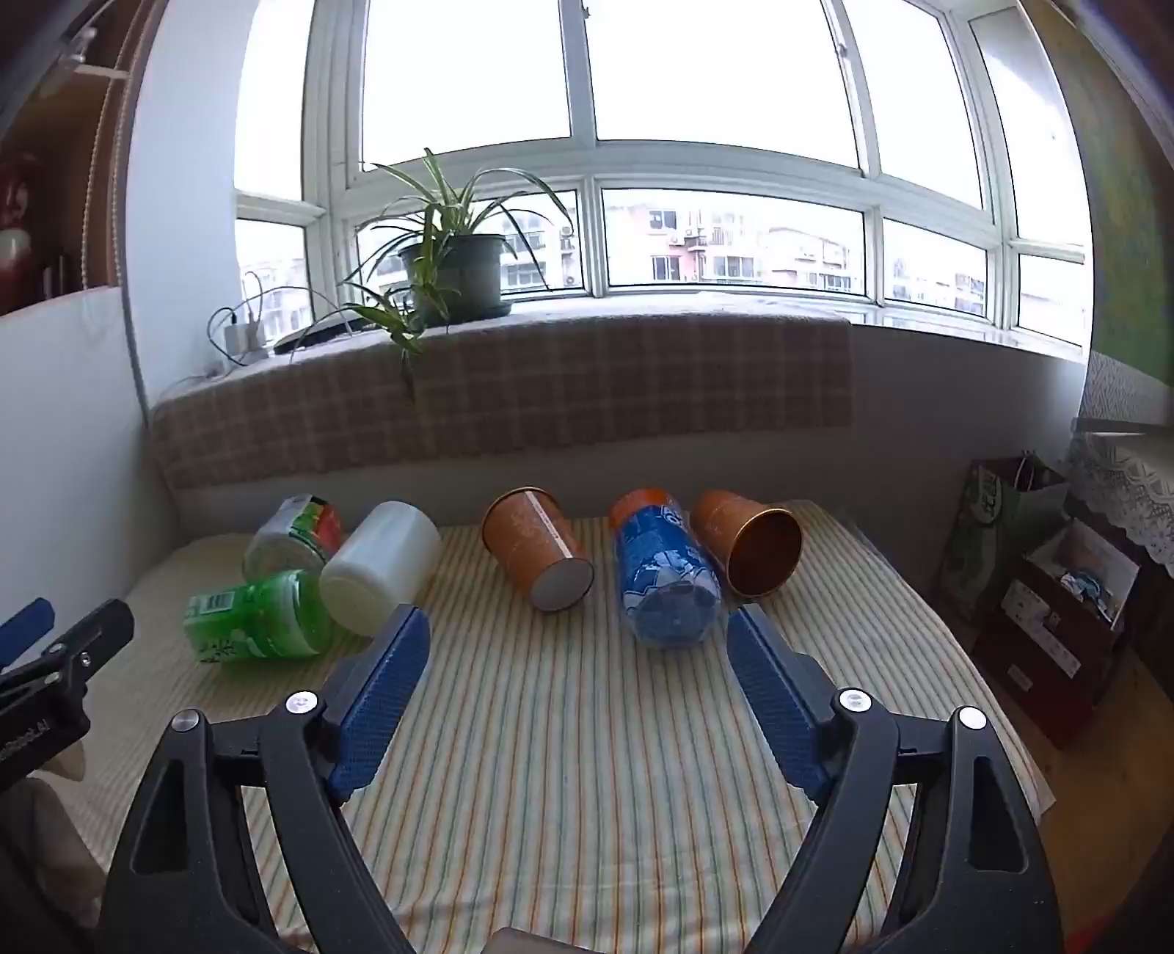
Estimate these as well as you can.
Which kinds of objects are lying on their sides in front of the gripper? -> Cups, bottles and jar-like containers
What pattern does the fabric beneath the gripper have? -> Multicoloured stripes on a pale background
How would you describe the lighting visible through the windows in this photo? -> Bright, overexposed daylight
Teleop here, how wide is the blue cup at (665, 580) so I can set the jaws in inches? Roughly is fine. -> Approximately 3in.
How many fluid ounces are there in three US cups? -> Three US cups contain 24 US fluid ounces.
